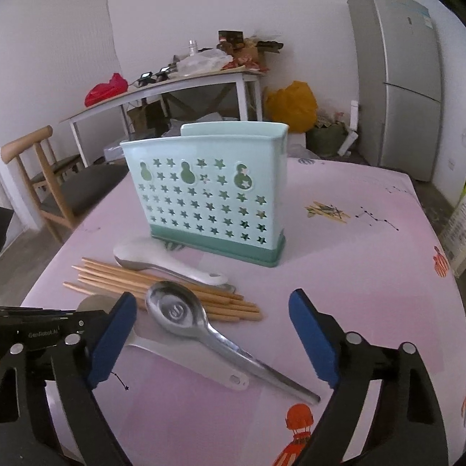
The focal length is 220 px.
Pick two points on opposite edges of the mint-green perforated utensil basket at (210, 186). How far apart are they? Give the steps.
Physical size: about 15.8 cm
Edges: (201, 249), (204, 122)
Apparent size = sqrt((204 - 201)^2 + (249 - 122)^2) = 127 px
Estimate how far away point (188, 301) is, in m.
0.20
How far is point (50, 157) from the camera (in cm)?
146.2
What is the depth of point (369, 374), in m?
0.05
